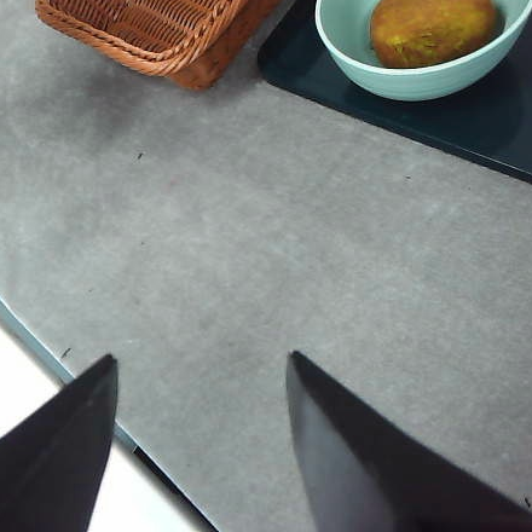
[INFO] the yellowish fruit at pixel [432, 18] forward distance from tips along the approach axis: 0.238 m.
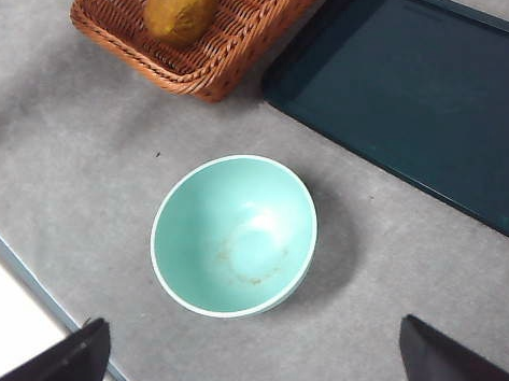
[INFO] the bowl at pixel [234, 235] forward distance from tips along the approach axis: 0.257 m.
